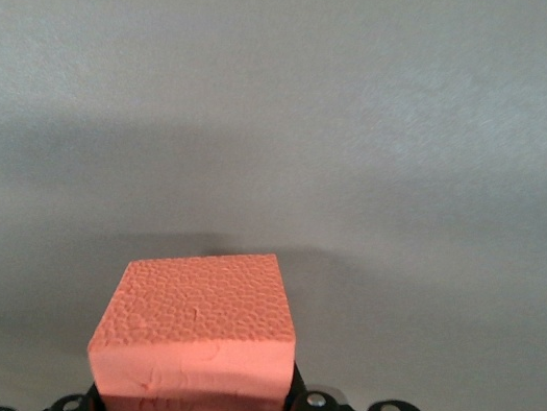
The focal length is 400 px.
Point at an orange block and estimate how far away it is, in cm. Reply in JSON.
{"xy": [192, 344], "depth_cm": 11.4}
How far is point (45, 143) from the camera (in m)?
0.21
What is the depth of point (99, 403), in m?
0.12
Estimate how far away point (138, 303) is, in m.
0.14
